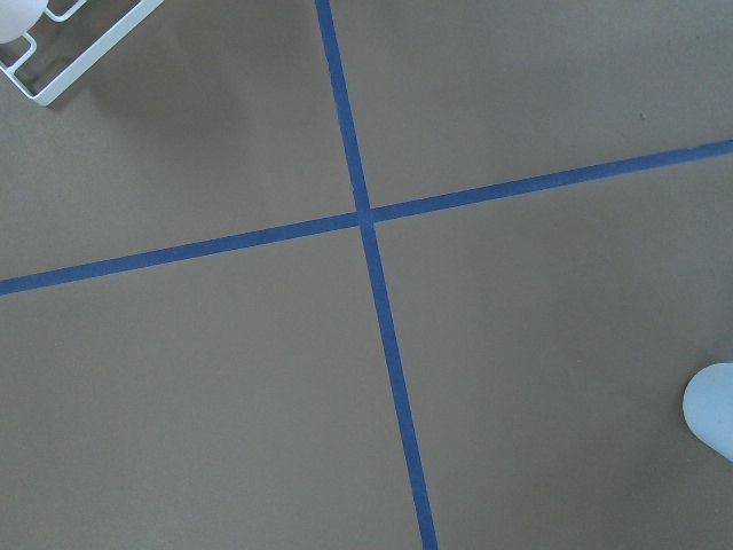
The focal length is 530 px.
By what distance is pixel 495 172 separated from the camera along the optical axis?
371mm

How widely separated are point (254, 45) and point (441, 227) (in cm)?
18.2

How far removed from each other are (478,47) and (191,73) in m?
0.201

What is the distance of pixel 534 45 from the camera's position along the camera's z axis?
0.375 meters

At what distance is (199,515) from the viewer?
0.360 metres

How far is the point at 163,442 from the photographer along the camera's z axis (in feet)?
1.185

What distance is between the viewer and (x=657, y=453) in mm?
365

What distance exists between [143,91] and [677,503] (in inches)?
18.33

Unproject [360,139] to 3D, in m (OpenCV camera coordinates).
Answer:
(-0.005, -0.097, 0.371)

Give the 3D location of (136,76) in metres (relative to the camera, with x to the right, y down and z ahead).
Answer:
(-0.160, -0.141, 0.370)

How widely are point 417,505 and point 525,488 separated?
0.074 meters

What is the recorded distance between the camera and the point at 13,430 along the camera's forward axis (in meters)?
0.360

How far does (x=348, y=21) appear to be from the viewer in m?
0.374

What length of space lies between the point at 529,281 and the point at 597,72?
155 mm

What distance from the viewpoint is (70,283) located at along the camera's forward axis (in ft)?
1.196

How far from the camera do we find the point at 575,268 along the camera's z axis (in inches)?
14.52

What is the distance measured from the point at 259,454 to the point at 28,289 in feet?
0.639

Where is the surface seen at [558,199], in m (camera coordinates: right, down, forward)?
(0.133, -0.054, 0.371)
